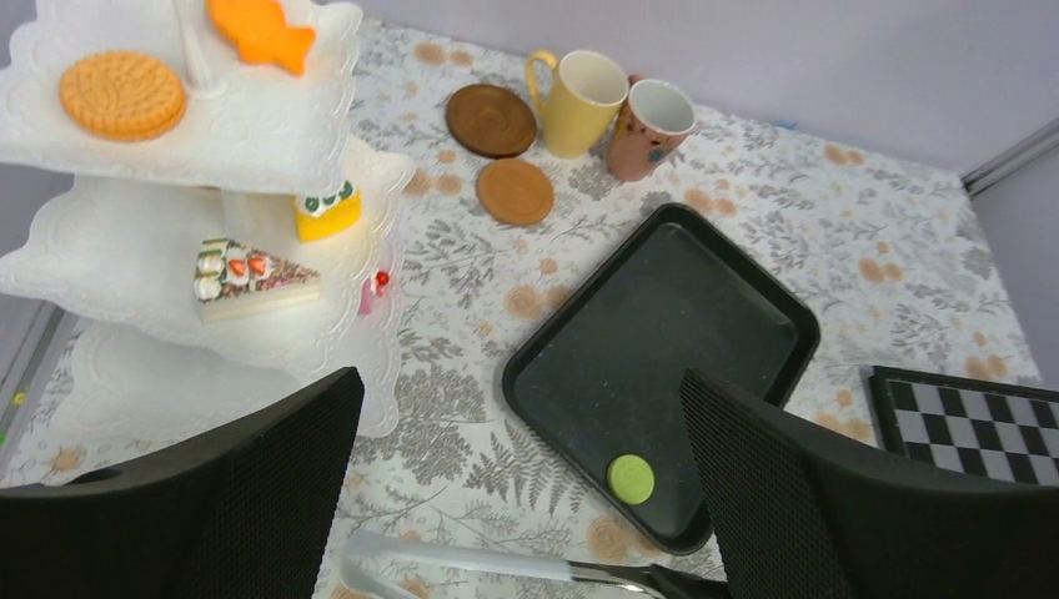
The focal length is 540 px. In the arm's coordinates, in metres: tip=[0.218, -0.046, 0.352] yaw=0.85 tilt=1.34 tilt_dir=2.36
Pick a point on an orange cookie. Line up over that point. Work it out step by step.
Orange cookie: at (123, 96)
Spot straight below the gripper: (419, 504)
Gap right in the image ≈ -0.167 m
Gap up in the image ≈ 0.140 m
Image right, in the arm's axes = (cos(yaw), sin(yaw)) = (cos(0.85), sin(0.85)) = (0.660, 0.751)
Image up, in the arm's axes = (-sin(yaw), cos(yaw)) = (-0.751, 0.660)
Move = gap right × image right + gap up × image up = -0.167 × (0.660, 0.751) + 0.140 × (-0.751, 0.660) = (-0.215, -0.033) m
Target = tip + move = (0.218, -0.046) + (-0.215, -0.033) = (0.003, -0.079) m
Distance to move = √((-0.215)² + (-0.033)²) = 0.218 m
Already lined up (within 0.02 m)? 0.218 ≥ 0.02, so no
